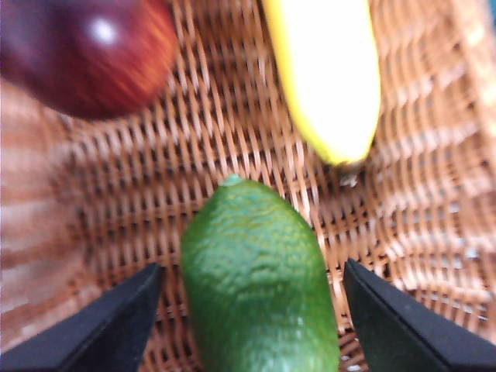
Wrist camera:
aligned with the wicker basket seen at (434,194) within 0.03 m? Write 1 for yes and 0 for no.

0

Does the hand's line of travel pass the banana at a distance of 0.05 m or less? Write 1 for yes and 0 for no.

0

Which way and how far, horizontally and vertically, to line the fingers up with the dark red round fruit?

left 0.052 m, up 0.071 m

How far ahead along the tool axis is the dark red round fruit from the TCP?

0.011 m

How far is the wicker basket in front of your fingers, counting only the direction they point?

0.022 m

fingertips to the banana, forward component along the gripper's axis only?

0.034 m

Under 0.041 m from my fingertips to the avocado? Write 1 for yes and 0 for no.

1

